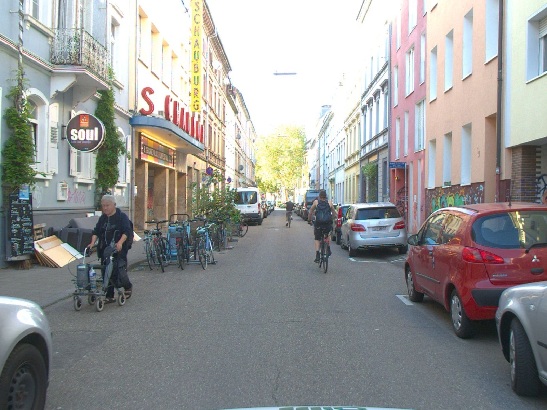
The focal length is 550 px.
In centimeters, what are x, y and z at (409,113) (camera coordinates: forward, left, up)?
(2596, -647, 413)

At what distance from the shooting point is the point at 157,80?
2502 cm

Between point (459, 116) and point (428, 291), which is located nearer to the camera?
point (428, 291)

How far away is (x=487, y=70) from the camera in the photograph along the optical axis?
51.2ft

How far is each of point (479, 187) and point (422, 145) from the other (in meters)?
7.94

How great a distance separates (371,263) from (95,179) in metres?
8.79

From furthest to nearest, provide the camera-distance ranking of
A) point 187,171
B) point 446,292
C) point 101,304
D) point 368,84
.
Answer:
point 368,84 > point 187,171 > point 101,304 > point 446,292

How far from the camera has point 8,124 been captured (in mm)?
12039

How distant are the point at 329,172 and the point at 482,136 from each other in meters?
52.9

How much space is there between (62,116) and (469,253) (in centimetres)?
1193

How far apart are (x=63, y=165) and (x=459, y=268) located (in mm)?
11713

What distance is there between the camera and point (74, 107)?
15653mm

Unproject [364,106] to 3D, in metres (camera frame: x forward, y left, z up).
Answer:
(39.41, -6.58, 6.76)

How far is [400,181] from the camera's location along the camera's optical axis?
28.9 m

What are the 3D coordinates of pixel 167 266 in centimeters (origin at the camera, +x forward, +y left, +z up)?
(1276, 244, -134)

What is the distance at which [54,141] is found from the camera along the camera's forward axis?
14.3 metres

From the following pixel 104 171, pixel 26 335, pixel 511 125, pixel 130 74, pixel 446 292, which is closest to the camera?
pixel 26 335

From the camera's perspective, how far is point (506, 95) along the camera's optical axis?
14.2 m

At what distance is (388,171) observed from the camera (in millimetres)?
30982

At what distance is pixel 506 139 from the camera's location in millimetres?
14189

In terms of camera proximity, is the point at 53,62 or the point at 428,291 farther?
the point at 53,62

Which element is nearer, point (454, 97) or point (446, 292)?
point (446, 292)

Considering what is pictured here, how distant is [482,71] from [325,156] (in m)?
60.3
